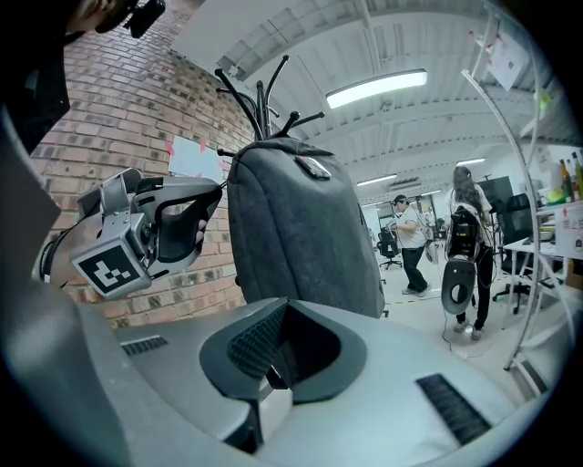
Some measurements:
(1) Please report the distance between the lens and the spot at [373, 195]. Answer in centimetres.
Solution: roughly 404.7 cm
(2) Camera distance of the spot at [271, 254] in centimetres?
Solution: roughly 15.0 cm
(3) is the spot at [271, 261] further away than 30 cm from cam
Solution: nope
(4) distance camera the spot at [181, 264]
Answer in centimetres.
Solution: roughly 13.0 cm
(5) Depth check: is the spot at [350, 142] in front of the spot at [290, 275] from the camera's point of view?
Solution: nope
(6) For this image, determine the depth of the spot at [316, 254]. Answer in centimetres.
Solution: roughly 15.2 cm
(7) Can you estimate how far the spot at [271, 254] is from the spot at [181, 264] in centimetres?
Solution: roughly 10.4 cm
(8) Between the spot at [350, 142] and the spot at [271, 261], how far is it in centimetres?
Solution: roughly 310.4 cm
